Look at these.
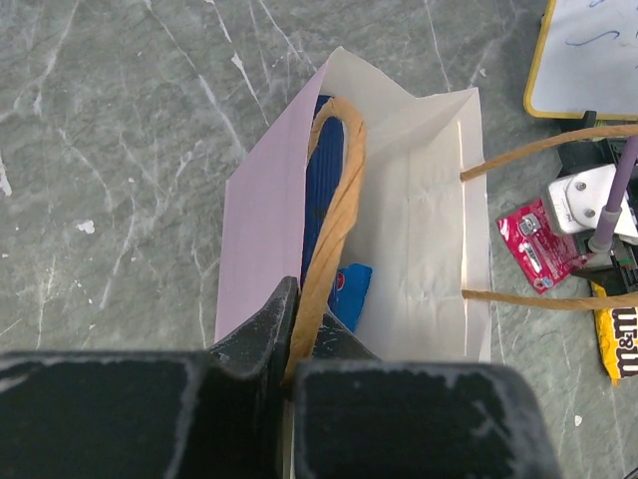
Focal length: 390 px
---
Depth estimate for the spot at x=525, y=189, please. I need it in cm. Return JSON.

{"result_cm": 42.8}

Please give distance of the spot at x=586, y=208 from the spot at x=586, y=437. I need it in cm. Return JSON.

{"result_cm": 26.8}

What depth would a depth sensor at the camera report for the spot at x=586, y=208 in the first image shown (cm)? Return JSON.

{"result_cm": 27.1}

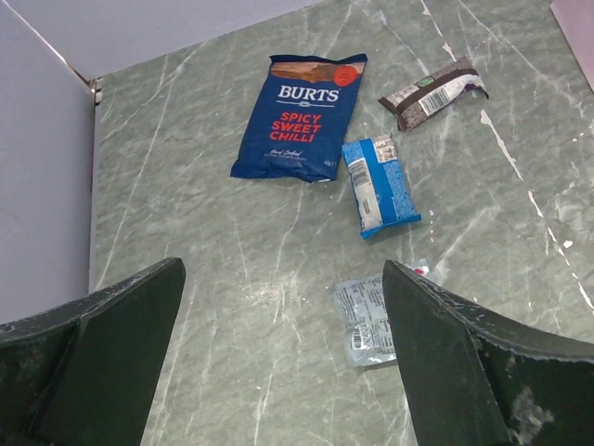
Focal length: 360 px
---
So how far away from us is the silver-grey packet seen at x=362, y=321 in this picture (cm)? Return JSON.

{"result_cm": 33.9}

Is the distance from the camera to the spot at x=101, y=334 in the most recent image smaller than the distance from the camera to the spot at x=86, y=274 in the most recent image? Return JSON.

{"result": true}

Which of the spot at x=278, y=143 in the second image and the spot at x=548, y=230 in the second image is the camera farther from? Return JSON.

{"result": "spot at x=278, y=143 in the second image"}

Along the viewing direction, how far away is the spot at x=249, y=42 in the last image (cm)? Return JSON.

{"result_cm": 54.6}

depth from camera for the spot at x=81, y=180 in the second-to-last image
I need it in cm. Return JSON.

{"result_cm": 33.0}

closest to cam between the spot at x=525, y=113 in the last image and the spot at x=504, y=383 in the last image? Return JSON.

{"result": "spot at x=504, y=383 in the last image"}

